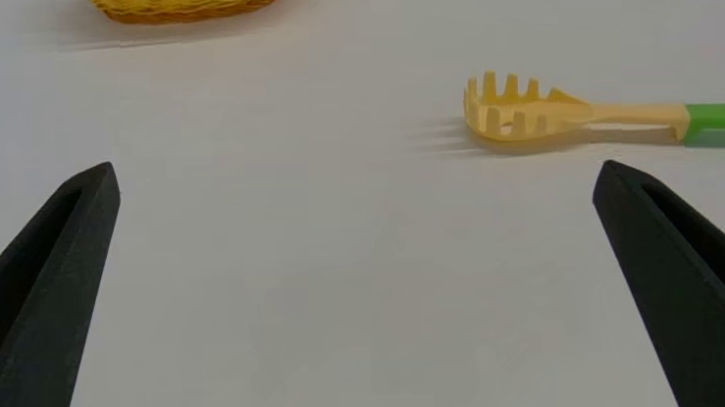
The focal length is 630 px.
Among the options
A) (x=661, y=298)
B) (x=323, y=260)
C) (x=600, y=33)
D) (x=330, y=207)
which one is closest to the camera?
(x=661, y=298)

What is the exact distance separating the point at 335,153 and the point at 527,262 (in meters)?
0.105

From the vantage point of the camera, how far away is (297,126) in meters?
0.319

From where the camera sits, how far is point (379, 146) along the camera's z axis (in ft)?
0.994

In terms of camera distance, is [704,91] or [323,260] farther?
[704,91]

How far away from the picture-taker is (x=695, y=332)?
0.308 feet

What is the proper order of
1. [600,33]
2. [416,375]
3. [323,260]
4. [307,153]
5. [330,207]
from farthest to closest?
1. [600,33]
2. [307,153]
3. [330,207]
4. [323,260]
5. [416,375]

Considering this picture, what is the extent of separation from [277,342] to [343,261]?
1.75 inches

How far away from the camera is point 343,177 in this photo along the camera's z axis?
0.286 metres

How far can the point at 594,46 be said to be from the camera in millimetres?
372

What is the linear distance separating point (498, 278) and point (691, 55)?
0.691ft

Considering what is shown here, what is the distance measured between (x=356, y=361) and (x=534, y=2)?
0.995 ft

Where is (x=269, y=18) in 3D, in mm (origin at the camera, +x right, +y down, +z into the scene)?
(-63, -124, 422)

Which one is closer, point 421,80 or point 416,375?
point 416,375

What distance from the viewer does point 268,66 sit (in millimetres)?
368

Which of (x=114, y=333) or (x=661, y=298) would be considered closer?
(x=661, y=298)

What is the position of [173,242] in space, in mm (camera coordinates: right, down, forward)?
(-78, 16, 255)

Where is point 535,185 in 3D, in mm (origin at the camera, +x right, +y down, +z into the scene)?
(73, -7, 277)

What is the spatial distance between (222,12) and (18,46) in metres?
0.137

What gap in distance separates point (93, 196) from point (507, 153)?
0.223 m

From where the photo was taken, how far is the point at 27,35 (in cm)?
41.5

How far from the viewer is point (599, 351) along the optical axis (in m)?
0.212

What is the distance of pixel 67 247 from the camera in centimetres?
9.0
